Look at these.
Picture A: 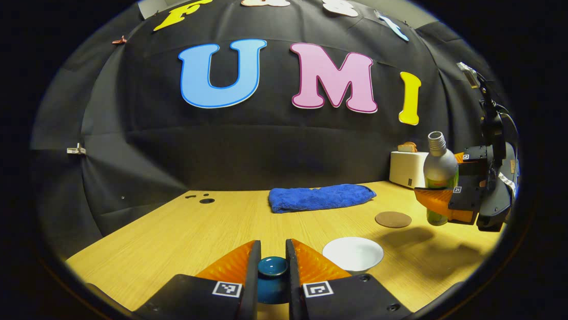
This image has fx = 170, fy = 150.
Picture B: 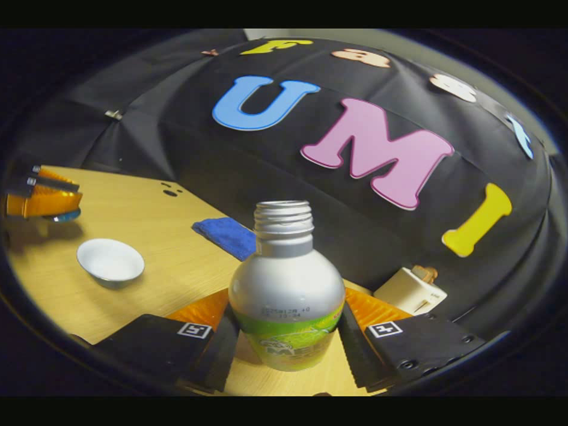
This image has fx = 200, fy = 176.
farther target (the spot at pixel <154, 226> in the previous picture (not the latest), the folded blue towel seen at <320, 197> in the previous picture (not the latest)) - the folded blue towel seen at <320, 197> in the previous picture (not the latest)
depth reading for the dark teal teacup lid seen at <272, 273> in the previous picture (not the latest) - 84 mm
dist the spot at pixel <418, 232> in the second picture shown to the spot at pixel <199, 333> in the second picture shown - 619 mm
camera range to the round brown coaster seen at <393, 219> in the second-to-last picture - 315 mm
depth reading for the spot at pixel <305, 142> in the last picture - 506 mm
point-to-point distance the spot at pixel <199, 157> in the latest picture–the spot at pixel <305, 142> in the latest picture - 369 mm
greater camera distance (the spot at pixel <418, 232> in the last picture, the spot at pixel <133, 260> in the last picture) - the spot at pixel <418, 232> in the last picture
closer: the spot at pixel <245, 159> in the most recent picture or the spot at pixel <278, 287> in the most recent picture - the spot at pixel <278, 287> in the most recent picture
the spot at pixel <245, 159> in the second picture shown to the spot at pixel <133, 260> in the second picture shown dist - 464 mm
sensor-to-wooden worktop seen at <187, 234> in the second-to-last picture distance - 267 mm
